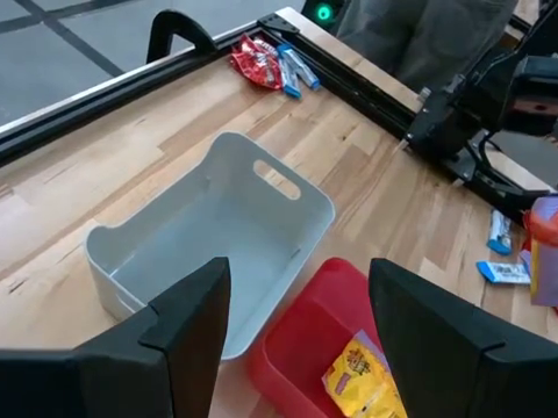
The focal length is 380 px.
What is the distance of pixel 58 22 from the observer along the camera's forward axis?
1872 mm

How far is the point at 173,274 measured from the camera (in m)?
0.346

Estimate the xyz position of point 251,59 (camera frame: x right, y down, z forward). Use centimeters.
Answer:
(-4.3, -23.1, 58.2)

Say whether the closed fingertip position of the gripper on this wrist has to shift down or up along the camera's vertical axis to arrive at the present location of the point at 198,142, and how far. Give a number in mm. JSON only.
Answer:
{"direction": "up", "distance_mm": 102}

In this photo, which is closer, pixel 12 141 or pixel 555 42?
pixel 12 141

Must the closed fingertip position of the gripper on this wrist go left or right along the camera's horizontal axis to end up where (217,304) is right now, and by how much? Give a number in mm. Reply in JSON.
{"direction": "left", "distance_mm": 21}

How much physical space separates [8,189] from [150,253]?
0.466ft

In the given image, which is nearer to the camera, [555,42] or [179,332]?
[179,332]

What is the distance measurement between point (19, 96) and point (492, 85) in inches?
66.78

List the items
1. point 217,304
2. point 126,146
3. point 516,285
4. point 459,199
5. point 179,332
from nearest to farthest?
1. point 179,332
2. point 217,304
3. point 126,146
4. point 516,285
5. point 459,199

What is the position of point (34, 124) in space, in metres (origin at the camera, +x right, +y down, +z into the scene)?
(-0.249, -0.086, 0.375)

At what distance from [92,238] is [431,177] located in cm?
51.2

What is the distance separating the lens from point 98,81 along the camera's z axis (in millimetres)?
1718

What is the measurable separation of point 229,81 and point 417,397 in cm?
54.2

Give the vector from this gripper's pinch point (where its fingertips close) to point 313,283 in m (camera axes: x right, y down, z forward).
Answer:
(0.025, 0.052, 0.253)

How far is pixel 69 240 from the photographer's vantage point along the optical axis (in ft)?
1.086

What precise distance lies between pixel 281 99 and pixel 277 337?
0.371 m

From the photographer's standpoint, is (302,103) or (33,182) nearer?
(33,182)

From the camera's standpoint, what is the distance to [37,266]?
30.9 centimetres

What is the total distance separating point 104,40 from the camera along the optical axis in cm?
192.0

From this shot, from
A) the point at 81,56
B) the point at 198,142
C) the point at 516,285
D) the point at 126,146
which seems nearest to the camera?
the point at 126,146

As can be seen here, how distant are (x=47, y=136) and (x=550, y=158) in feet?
10.985

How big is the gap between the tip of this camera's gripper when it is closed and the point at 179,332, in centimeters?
5.2

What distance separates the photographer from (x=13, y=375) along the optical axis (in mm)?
34

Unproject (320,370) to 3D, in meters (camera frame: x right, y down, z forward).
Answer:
(0.038, 0.148, 0.343)

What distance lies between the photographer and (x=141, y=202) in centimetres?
38.2

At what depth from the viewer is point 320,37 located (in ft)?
2.425
